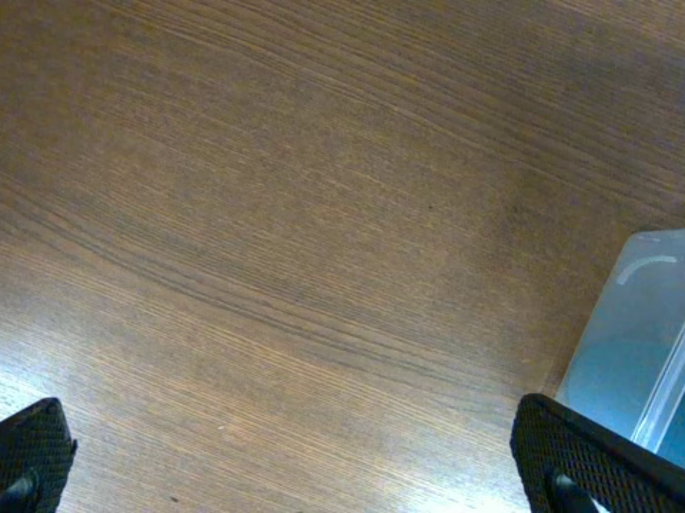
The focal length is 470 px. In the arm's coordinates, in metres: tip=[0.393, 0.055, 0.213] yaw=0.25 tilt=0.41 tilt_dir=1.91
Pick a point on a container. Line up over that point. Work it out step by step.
Container: at (658, 376)
Spot straight below the gripper: (307, 292)
Offset right in the picture ~ 0.161 m
Offset up in the picture ~ -0.024 m
Picture right, in the arm's axes = (cos(yaw), sin(yaw)) = (cos(0.25), sin(0.25)) = (0.969, 0.247)
Picture up, in the arm's axes = (-sin(yaw), cos(yaw)) = (-0.247, 0.969)
Move = offset right * picture right + offset up * picture up = 0.161 * (0.969, 0.247) + (-0.024) * (-0.247, 0.969) = (0.162, 0.017) m
Goal = tip + move = (0.393, 0.055) + (0.162, 0.017) = (0.555, 0.072) m
Distance to move = sqrt(0.162**2 + 0.017**2) = 0.163 m
Lined up to begin with (within 0.02 m)? 0.163 >= 0.02, so no
